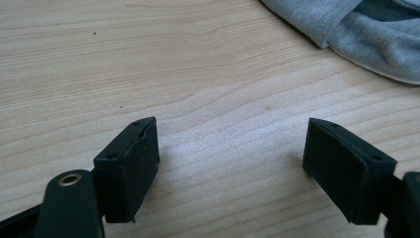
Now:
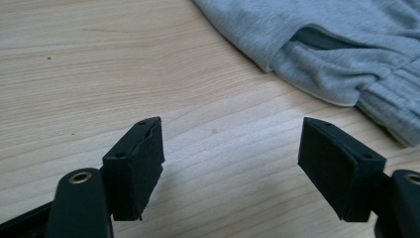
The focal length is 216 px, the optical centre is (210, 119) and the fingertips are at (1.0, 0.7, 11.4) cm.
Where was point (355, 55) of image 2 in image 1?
out of view
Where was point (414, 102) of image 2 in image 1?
out of view
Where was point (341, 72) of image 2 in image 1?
[419, 44]
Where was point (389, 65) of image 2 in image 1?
out of view
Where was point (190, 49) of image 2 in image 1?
[237, 24]
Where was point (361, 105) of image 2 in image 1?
out of view
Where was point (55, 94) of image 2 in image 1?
[103, 68]
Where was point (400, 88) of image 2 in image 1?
out of view
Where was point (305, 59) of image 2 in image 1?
[373, 30]
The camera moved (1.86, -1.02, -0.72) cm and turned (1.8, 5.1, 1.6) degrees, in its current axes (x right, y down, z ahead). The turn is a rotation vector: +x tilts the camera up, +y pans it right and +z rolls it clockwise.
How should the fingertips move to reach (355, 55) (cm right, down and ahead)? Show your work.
Match in image 1: out of view, so can't triangulate
Depth ≈ 14.3 cm
Right of the camera ≈ 9.8 cm
Down from the camera ≈ -4.3 cm
From the fingertips = (right, down, depth) - fingertips = (9.8, -4.3, 14.3) - (1.0, 0.7, 11.4) = (8.8, -5.0, 2.9) cm
Would closing now pinch that exact spot? no
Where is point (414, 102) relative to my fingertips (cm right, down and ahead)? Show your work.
Match in image 1: out of view, so can't triangulate
Depth ≈ 12.7 cm
Right of the camera ≈ 12.2 cm
Down from the camera ≈ -1.0 cm
From the fingertips = (right, down, depth) - fingertips = (12.2, -1.0, 12.7) - (1.0, 0.7, 11.4) = (11.2, -1.7, 1.3) cm
Would closing now pinch that exact spot? no
